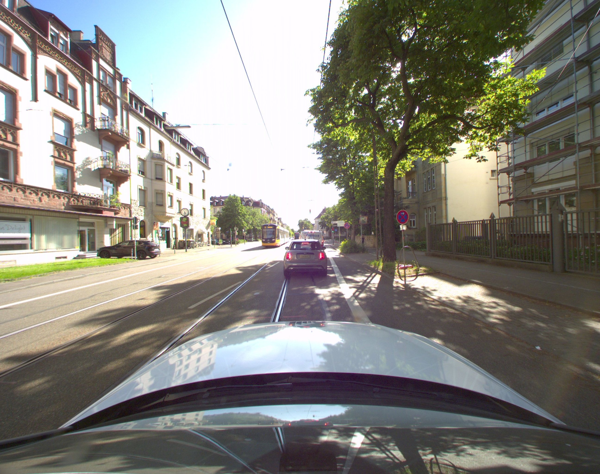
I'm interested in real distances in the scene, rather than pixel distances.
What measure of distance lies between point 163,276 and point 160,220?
22.2 m

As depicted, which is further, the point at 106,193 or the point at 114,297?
the point at 106,193

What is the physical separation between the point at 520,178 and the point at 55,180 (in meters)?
32.0

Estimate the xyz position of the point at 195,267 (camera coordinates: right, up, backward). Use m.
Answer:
(-6.08, -1.74, -12.57)

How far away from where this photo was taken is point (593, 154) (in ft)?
34.9

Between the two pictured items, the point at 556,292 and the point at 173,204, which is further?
the point at 173,204

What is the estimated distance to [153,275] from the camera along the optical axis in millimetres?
9722

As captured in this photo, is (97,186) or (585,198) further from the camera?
(97,186)

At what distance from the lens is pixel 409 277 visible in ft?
27.9

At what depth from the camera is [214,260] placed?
16.3 m

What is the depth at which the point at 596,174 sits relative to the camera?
35.4 ft

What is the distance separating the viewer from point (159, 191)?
2728 cm

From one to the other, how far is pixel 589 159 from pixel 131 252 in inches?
1090

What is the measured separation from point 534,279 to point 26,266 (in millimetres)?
22543

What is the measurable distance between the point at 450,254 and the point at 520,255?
352 cm

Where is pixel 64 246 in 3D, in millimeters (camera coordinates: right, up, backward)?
(-17902, -800, -16752)

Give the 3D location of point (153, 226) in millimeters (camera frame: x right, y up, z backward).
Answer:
(-17880, 1039, -26683)

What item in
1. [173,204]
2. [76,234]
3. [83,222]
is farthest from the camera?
[173,204]

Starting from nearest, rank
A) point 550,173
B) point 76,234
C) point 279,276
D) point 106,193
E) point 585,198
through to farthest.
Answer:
1. point 279,276
2. point 585,198
3. point 550,173
4. point 76,234
5. point 106,193

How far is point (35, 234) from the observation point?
14.9m

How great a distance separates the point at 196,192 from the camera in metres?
38.7

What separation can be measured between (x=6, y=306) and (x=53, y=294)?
122 cm

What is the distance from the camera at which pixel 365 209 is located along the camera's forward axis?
908 inches
